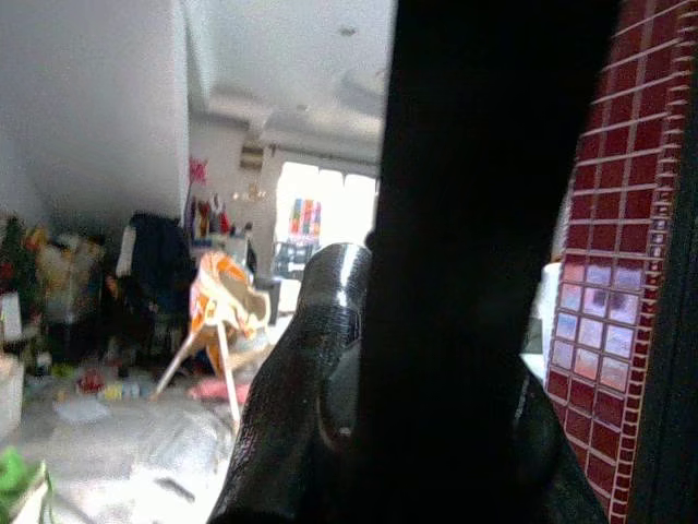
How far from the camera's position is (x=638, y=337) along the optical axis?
23.58 inches

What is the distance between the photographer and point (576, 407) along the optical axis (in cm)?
66.9

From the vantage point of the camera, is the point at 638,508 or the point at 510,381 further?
the point at 638,508

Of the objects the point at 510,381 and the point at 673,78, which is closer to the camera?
the point at 510,381

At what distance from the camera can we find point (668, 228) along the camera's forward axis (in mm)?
580

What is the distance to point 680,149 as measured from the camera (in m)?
0.569

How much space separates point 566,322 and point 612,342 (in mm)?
77

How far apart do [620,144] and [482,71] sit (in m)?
0.690

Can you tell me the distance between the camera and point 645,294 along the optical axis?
0.595 metres

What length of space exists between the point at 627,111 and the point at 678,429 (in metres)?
0.439

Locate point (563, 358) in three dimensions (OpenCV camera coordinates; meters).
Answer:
(0.331, 0.153, 0.697)

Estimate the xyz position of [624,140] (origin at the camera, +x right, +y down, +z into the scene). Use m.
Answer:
(0.376, -0.168, 0.613)

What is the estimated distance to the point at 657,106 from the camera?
57.9 cm

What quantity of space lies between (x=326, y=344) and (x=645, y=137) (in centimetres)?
67.7

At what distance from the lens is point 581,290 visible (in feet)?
2.202

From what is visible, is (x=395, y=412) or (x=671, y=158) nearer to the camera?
(x=395, y=412)

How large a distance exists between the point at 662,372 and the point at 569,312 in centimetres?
14.3

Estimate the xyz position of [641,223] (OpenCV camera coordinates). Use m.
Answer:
(0.391, -0.051, 0.598)

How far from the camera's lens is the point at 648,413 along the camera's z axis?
1.940 ft

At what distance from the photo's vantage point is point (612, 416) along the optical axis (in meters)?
0.615

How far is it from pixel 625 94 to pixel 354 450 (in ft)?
2.361
